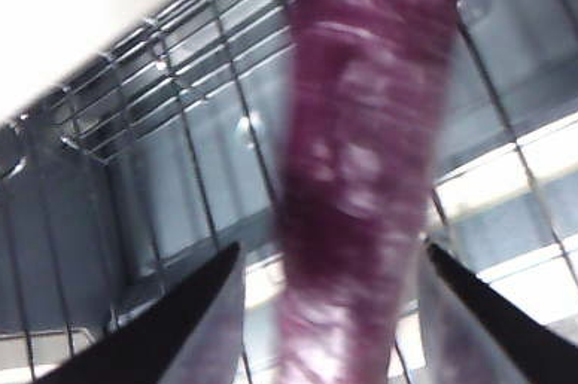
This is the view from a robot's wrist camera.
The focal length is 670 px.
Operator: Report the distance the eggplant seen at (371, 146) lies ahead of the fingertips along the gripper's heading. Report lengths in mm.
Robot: 9 mm
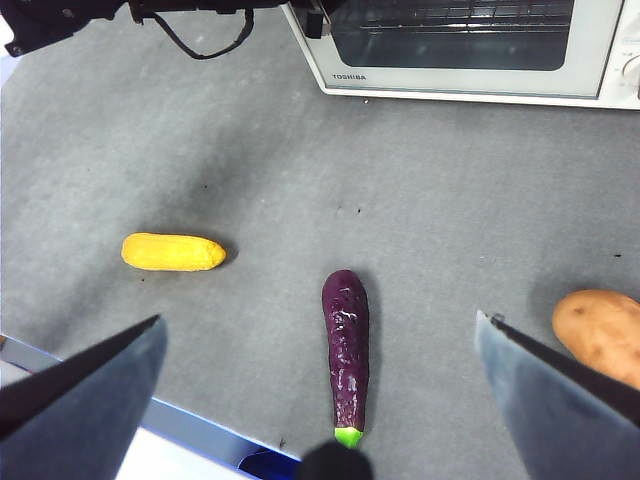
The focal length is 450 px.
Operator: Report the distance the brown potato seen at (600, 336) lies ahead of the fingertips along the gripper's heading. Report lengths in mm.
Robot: 169 mm
